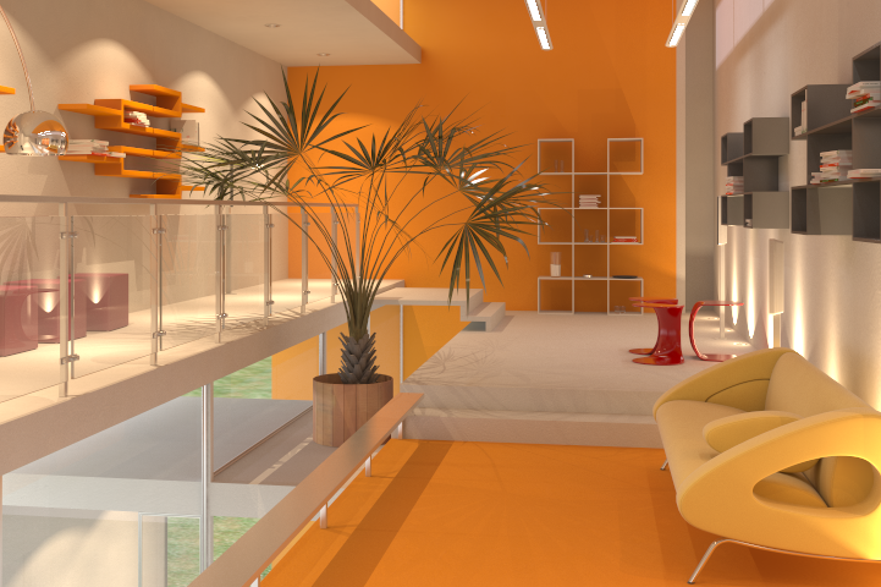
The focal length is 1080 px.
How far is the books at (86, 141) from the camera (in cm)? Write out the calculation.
Edges: (69, 142), (108, 142)
Physical size ≈ 28.2 cm
Size in pixels = 108 - 69 = 39 px
Distance from the camera = focal length · physical size / size in pixels = 1080 · 28.2 / 39 = 780.9 cm
